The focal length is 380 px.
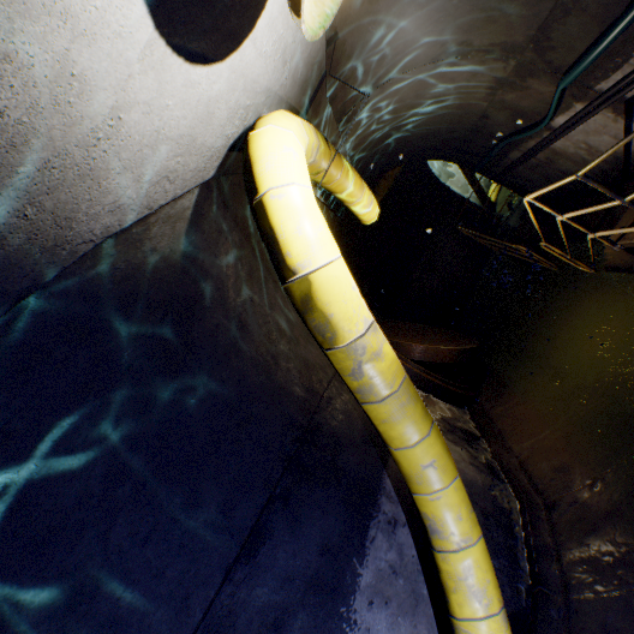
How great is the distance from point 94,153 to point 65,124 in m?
0.20

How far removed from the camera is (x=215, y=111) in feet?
7.80

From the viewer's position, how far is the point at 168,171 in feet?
7.51

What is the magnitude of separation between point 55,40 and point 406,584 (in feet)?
13.1

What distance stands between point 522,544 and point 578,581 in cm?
53

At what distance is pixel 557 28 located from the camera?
12.6 feet

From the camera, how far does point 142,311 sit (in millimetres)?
2658

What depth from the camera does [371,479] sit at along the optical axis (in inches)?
142

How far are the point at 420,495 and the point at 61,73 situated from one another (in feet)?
10.3

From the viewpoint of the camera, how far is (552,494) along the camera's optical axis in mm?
4164

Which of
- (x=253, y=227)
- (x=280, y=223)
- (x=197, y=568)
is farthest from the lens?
(x=253, y=227)

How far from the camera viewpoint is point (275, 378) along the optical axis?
373cm

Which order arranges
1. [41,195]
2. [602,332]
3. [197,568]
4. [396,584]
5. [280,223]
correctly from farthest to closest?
[602,332] > [396,584] > [197,568] > [280,223] > [41,195]

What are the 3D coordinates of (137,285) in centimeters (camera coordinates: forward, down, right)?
(258, -21, -116)

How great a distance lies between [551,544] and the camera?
3.75 m

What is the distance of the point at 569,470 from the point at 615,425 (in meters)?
0.73

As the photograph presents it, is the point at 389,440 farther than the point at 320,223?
Yes

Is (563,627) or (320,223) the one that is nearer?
(320,223)

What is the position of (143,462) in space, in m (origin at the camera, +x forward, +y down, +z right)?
(2.69, 1.00, -1.18)

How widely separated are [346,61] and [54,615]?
194 inches

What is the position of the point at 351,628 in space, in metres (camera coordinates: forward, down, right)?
(2.90, 2.37, 0.27)

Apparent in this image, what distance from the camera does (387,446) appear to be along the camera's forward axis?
9.52ft

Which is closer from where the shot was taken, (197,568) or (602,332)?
(197,568)
